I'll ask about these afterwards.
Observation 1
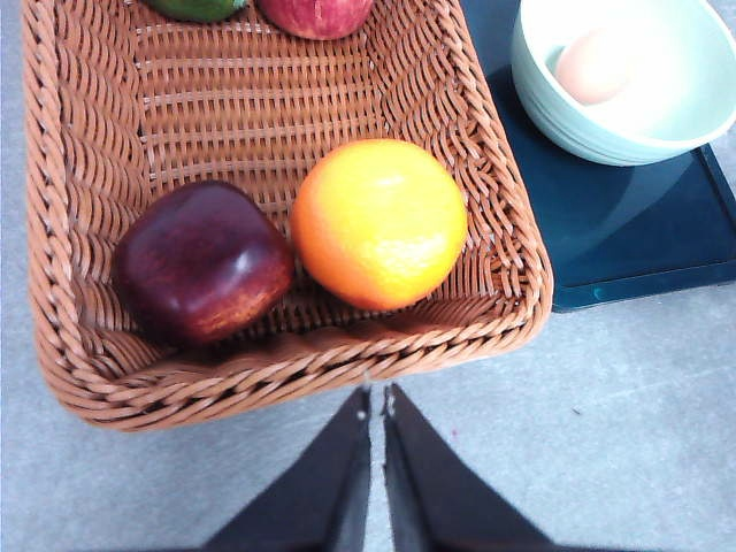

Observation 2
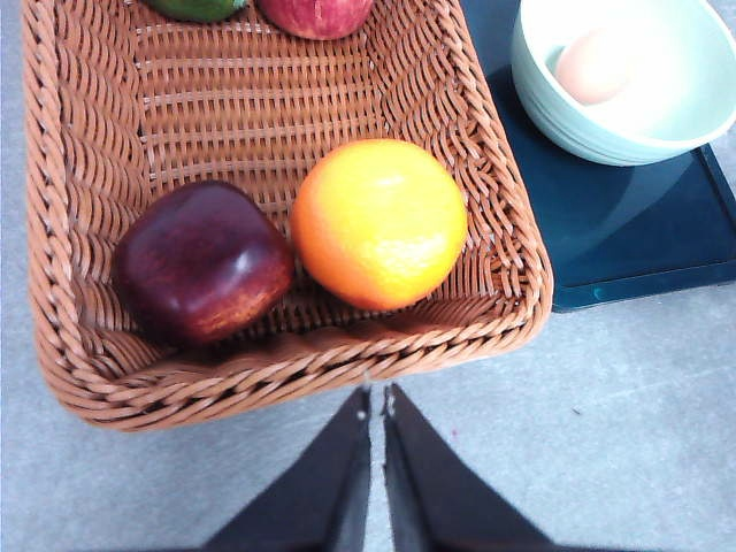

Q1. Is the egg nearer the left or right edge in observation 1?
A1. right

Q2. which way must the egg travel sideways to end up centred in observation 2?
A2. left

